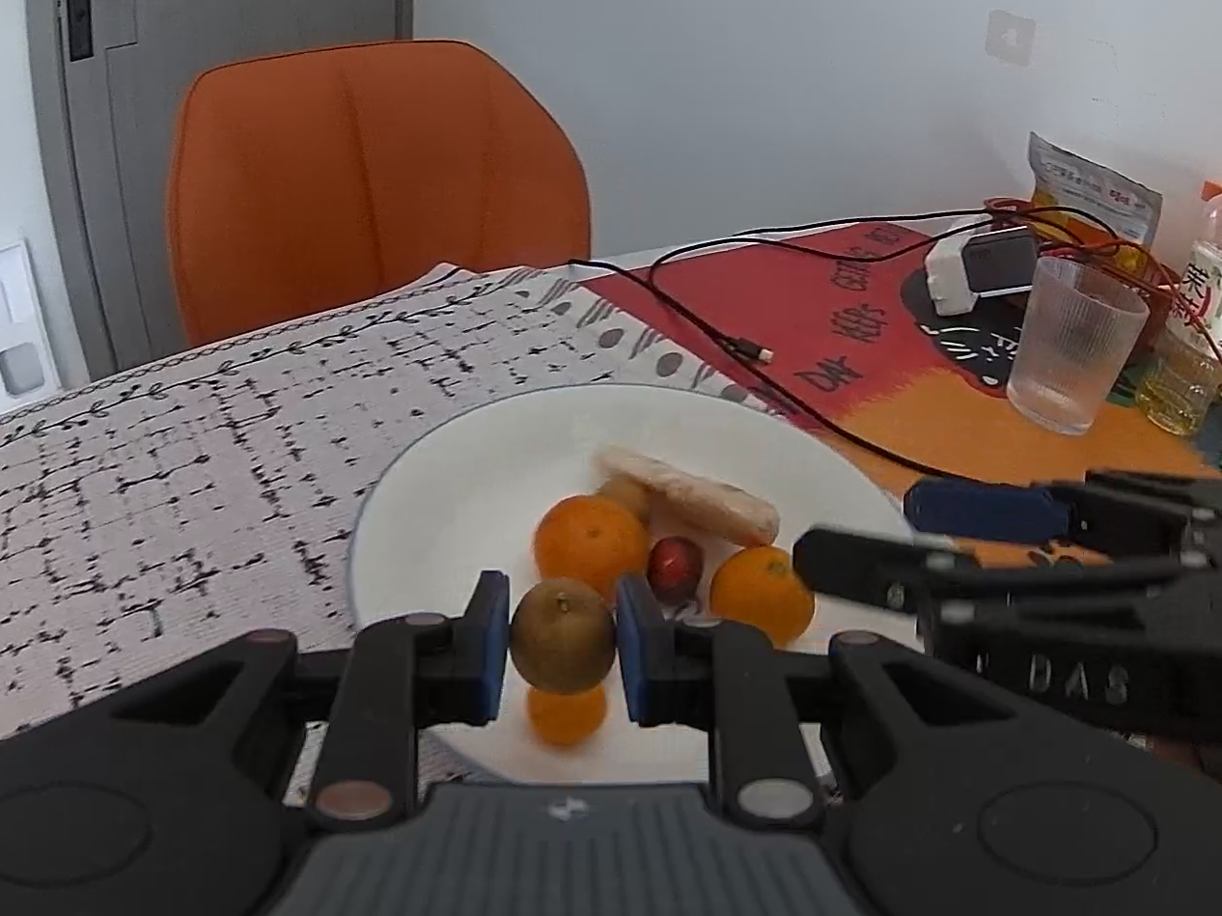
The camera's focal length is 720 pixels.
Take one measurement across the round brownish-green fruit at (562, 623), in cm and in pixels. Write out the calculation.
Physical size ≈ 2.2 cm
Edges: (562, 578), (562, 693)
Size in pixels = 693 - 578 = 115 px
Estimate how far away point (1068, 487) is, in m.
0.173
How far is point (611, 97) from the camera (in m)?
1.101
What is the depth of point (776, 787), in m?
0.061
